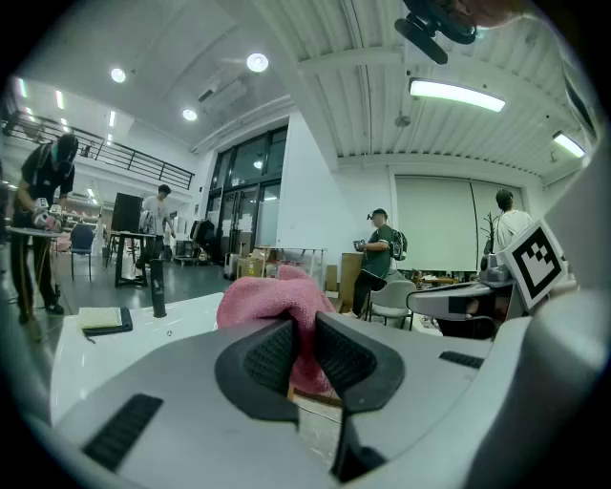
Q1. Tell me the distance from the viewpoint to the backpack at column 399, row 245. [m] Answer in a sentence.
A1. The camera sees the backpack at column 399, row 245 at a depth of 1.83 meters.

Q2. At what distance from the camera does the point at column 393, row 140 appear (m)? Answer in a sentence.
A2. The z-distance from the camera to the point at column 393, row 140 is 2.08 meters.

